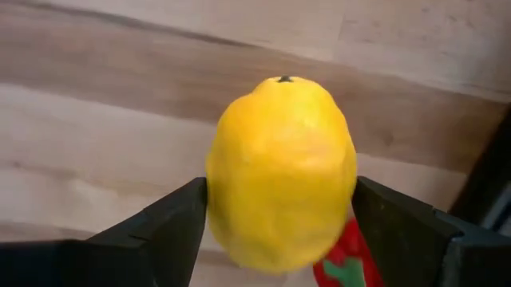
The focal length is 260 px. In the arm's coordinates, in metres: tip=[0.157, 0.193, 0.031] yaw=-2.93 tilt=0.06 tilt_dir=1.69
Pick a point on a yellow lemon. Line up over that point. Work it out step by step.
Yellow lemon: pixel (279, 171)
Where the gripper would land: (285, 188)
Offset right in the picture ≈ -0.004 m
Offset up in the picture ≈ 0.017 m
Picture right, in the arm's axes = (cos(yaw), sin(yaw)) = (cos(-2.93), sin(-2.93)) = (-0.978, -0.210)
Picture up, in the arm's axes = (-sin(yaw), cos(yaw)) = (0.210, -0.978)
Move = offset right · picture right + offset up · picture up = -0.004 · (-0.978, -0.210) + 0.017 · (0.210, -0.978) = (0.007, -0.016) m
Goal = tip + move = (0.157, 0.193) + (0.007, -0.016) = (0.164, 0.177) m
Length of the move = √(0.007² + (-0.016)²) = 0.017 m
Lined up before the move (within 0.02 m)? 0.017 < 0.02, so yes
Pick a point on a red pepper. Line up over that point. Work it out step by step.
Red pepper: pixel (343, 267)
Where the gripper would land: (285, 188)
Offset right in the picture ≈ 0.036 m
Offset up in the picture ≈ -0.061 m
Picture right, in the arm's axes = (cos(yaw), sin(yaw)) = (cos(-2.93), sin(-2.93)) = (-0.978, -0.210)
Picture up, in the arm's axes = (-sin(yaw), cos(yaw)) = (0.210, -0.978)
Move = offset right · picture right + offset up · picture up = 0.036 · (-0.978, -0.210) + (-0.061) · (0.210, -0.978) = (-0.048, 0.052) m
Goal = tip + move = (0.157, 0.193) + (-0.048, 0.052) = (0.109, 0.245) m
Length of the move = √((-0.048)² + 0.052²) = 0.071 m
Lined up before the move (within 0.02 m)? 0.071 ≥ 0.02, so no
